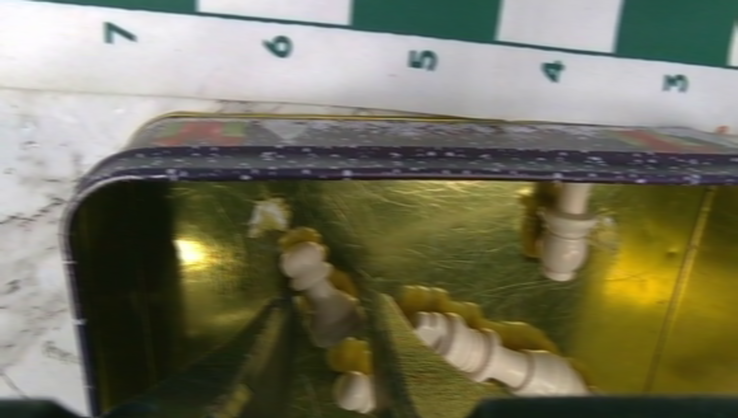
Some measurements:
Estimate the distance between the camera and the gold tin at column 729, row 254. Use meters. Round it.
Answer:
I'd say 0.16 m.
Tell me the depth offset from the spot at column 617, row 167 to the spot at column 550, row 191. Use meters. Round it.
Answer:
About 0.05 m further away.
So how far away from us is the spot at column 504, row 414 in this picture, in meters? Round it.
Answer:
Roughly 0.03 m.
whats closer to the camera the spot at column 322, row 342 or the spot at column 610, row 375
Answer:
The spot at column 322, row 342 is nearer the lens.
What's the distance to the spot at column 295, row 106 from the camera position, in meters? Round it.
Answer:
The depth is 0.14 m.
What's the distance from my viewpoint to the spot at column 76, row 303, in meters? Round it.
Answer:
Approximately 0.10 m.
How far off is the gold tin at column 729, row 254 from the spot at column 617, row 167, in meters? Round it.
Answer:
Roughly 0.08 m in a straight line.
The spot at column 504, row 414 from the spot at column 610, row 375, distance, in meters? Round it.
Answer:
The distance is about 0.18 m.
